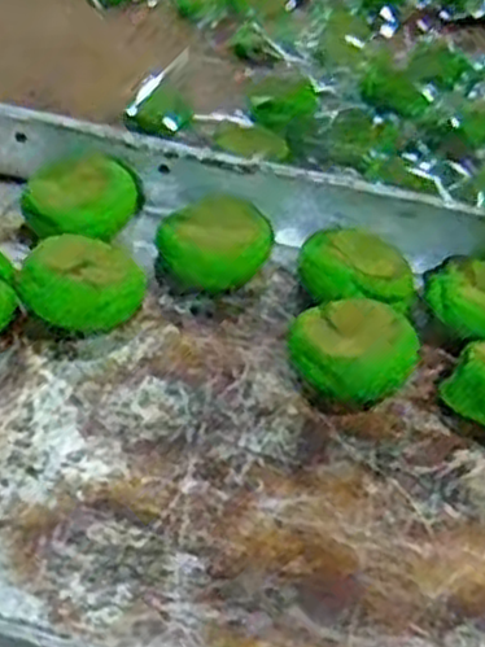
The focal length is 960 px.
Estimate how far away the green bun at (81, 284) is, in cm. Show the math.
Endpoints: (16, 284), (147, 284)
Real size ≈ 8.5 cm
Size in the image = 147 − 16 = 131 px
Depth = focal length × real size / size in the image = 960 × 8.5 / 131 = 62.3 cm
